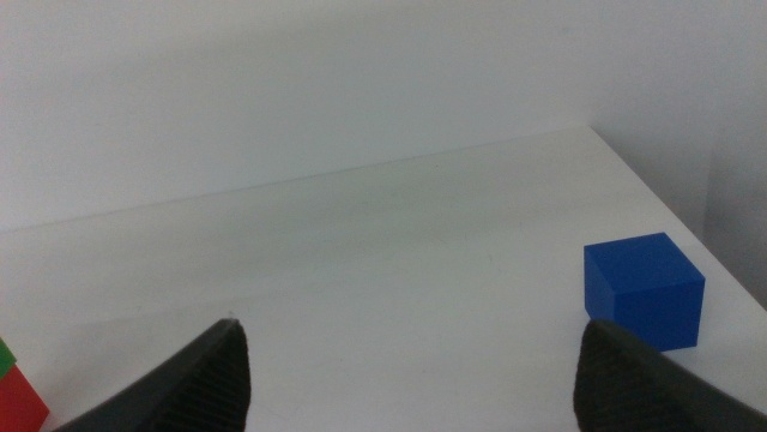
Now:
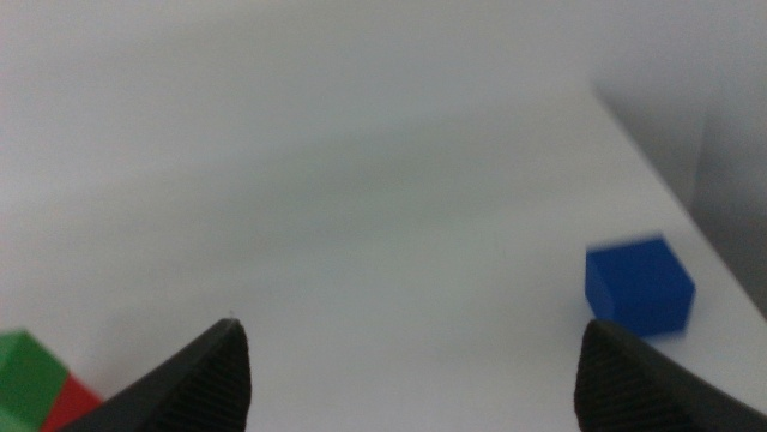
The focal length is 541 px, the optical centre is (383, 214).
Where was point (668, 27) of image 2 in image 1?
[666, 74]
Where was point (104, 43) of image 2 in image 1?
[115, 75]
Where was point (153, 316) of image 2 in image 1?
[123, 330]
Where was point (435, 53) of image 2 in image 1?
[435, 94]
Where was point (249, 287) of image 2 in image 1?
[228, 303]
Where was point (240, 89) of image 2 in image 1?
[242, 125]
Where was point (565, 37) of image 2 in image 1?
[563, 82]
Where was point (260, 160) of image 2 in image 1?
[256, 192]
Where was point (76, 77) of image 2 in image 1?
[83, 107]
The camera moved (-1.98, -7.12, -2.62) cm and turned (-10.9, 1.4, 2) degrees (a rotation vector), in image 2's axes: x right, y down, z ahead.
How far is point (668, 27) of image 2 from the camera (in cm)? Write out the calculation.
In image 1: (666, 74)
Lens distortion: small
Corrected for the turn = (666, 74) rotated by (10.9, -1.4, -2) degrees = (662, -51)
Parallax in y = -51 - 27 = -78 px
Pixels from centre = -51 - 214 = -265 px
Depth = (focal length * move down - pixels from centre * move ahead) / parallax = (541 * (-7.12) - (-265) * (-2.62)) / (-78) = (-3851.92 - 694.3) / (-78) = -4546.22 / (-78) = 58.3 cm
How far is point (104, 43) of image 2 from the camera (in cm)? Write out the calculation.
In image 1: (115, 75)
Lens distortion: small
Corrected for the turn = (115, 75) rotated by (10.9, -1.4, -2) degrees = (72, -34)
Parallax in y = -34 - 43 = -77 px
Pixels from centre = -34 - 214 = -248 px
Depth = (focal length * move down - pixels from centre * move ahead) / parallax = (541 * (-7.12) - (-248) * (-2.62)) / (-77) = (-3851.92 - 649.76) / (-77) = -4501.68 / (-77) = 58.5 cm
